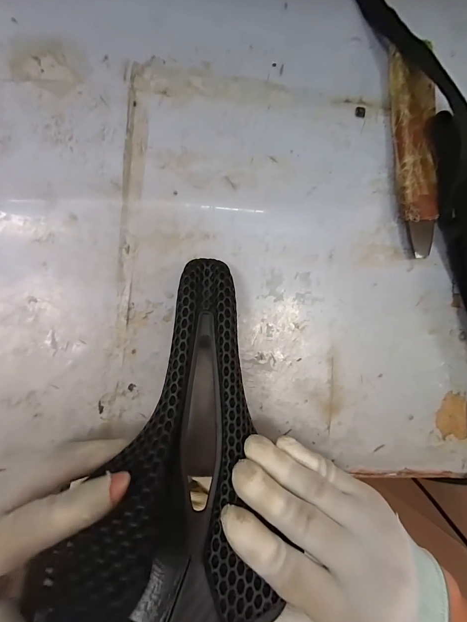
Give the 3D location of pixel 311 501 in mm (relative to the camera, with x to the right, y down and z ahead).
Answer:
(50, 122, 190)

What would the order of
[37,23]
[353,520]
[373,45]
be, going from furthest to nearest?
[373,45] → [37,23] → [353,520]

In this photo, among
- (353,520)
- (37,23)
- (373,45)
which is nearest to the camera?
(353,520)

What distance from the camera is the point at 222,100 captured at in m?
0.250

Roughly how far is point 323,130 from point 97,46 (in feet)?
0.651

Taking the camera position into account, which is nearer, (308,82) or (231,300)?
(231,300)

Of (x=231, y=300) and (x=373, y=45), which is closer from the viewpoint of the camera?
(x=231, y=300)

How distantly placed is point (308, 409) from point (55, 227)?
258 millimetres

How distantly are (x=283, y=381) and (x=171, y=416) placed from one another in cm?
10.5

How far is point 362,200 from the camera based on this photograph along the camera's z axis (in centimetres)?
26.7

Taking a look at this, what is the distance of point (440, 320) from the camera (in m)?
0.276

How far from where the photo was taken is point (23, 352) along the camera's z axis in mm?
232

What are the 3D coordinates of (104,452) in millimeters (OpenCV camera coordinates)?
(-84, 93, 193)

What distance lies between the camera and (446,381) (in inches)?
10.79

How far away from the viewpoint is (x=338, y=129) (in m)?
0.264

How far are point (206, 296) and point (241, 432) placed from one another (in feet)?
0.334

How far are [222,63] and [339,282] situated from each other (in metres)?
0.212

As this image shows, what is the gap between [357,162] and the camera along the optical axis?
26.6cm

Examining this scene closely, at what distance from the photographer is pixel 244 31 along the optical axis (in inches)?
9.92

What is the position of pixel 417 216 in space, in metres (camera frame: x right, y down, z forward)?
(0.159, -0.081, 0.254)

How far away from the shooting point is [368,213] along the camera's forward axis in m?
0.268

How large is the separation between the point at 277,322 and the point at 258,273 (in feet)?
0.151
